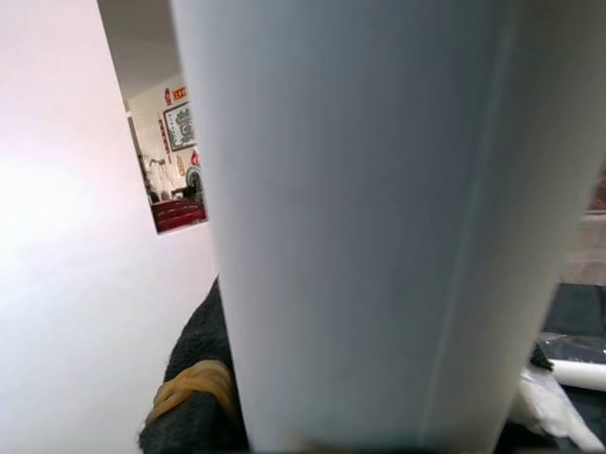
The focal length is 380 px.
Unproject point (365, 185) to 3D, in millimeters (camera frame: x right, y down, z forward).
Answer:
(6, -4, 42)

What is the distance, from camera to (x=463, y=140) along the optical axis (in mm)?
40

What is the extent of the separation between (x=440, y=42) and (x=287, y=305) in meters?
0.034

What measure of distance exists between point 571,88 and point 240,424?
65 millimetres

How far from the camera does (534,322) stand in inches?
2.26

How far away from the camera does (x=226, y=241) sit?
5.0cm

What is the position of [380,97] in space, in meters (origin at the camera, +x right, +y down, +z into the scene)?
(0.008, -0.013, 0.039)

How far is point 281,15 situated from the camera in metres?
0.039

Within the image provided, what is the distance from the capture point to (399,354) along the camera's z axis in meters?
0.050

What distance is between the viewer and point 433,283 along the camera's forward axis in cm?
4.6

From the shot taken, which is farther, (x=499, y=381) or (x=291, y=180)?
(x=499, y=381)

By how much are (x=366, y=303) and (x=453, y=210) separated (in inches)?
0.58

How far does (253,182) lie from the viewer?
0.145 feet

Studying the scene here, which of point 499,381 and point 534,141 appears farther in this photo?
point 499,381

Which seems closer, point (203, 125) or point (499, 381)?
point (203, 125)

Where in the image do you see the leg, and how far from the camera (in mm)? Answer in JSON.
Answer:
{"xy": [360, 218], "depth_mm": 43}

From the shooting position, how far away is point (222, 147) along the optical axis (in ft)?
0.147
